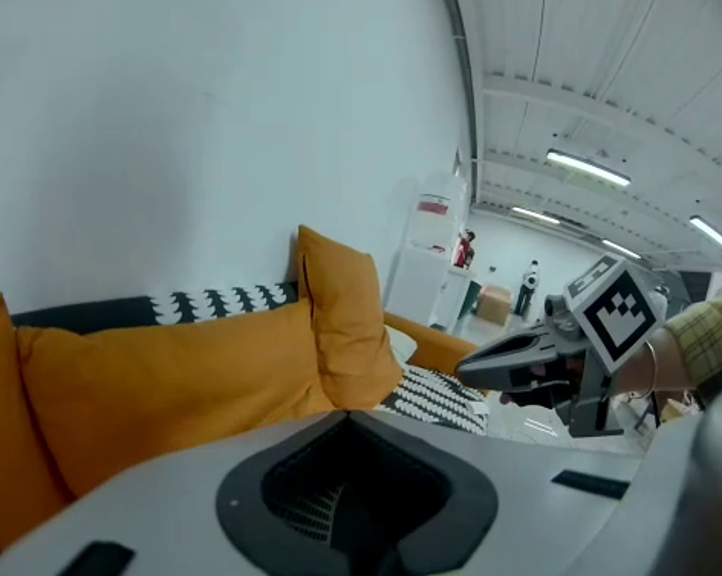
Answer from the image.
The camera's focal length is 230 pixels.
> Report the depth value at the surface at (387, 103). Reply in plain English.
Looks like 79.5 cm.
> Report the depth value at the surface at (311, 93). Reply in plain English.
Looks like 47.9 cm.
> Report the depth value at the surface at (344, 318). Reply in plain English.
Looks like 58.3 cm.
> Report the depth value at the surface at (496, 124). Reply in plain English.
Looks like 247.1 cm.
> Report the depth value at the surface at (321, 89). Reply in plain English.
Looks like 50.0 cm.
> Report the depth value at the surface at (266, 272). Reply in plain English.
Looks like 55.0 cm.
